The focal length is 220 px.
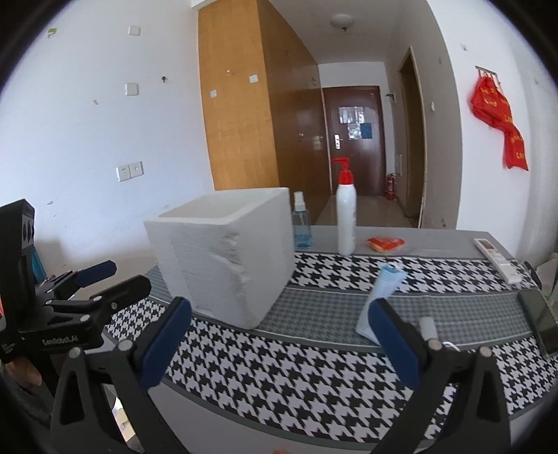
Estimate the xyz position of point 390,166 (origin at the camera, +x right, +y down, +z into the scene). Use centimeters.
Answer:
(197.0, -126.4, 329.7)

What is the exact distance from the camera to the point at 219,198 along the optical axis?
406 millimetres

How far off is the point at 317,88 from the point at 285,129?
202.7 centimetres

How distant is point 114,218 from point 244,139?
1053mm

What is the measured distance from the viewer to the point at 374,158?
3.347m

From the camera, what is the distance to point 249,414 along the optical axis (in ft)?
0.541

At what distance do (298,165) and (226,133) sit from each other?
75.0 cm

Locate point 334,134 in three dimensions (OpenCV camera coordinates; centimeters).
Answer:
(98.0, -184.8, 342.1)

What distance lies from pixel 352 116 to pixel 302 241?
3629 mm

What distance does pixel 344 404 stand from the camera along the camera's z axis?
16.4 centimetres

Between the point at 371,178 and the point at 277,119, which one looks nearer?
the point at 277,119

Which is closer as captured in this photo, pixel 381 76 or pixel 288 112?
pixel 288 112

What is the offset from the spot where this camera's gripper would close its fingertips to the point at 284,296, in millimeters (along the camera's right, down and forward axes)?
(7, 62, 221)

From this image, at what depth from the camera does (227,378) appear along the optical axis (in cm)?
21.1

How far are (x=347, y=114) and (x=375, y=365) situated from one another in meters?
3.923

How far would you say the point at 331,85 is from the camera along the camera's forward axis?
3029 mm

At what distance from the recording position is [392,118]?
113.11 inches

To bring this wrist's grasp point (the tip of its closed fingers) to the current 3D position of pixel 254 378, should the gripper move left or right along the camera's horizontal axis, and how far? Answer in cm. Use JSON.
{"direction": "left", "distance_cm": 3.0}

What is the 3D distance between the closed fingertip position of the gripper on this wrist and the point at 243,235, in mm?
125

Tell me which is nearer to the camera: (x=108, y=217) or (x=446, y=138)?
(x=108, y=217)

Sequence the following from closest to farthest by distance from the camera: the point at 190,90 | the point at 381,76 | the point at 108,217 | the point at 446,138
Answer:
the point at 108,217, the point at 446,138, the point at 190,90, the point at 381,76

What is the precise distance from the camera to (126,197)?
982 millimetres

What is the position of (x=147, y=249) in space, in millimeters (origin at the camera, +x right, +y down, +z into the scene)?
(-821, 75, 1148)

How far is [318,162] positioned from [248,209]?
2.817 metres

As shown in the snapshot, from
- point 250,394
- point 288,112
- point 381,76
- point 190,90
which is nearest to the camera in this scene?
point 250,394

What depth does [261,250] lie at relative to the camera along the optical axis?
282mm

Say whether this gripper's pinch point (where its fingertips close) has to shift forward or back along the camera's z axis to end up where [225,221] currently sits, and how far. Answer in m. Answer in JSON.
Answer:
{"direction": "forward", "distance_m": 0.091}
